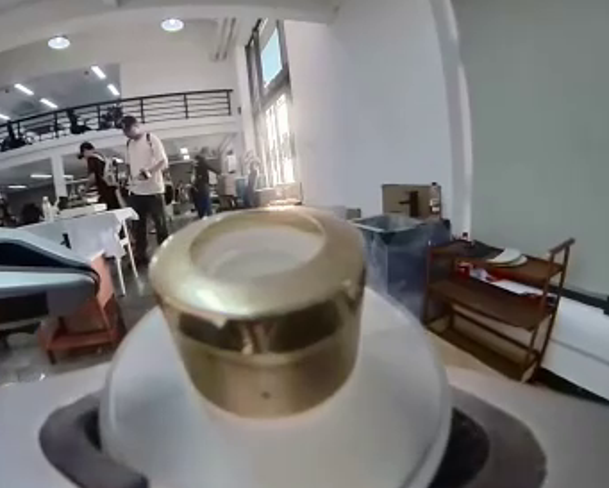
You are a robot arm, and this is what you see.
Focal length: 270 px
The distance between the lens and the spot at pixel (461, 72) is 146.7cm.
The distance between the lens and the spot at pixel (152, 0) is 151.6cm.
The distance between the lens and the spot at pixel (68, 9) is 125.0cm.
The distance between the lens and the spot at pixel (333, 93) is 266.8cm.
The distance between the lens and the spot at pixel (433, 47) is 141.4cm.
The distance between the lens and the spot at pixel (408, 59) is 163.7cm.
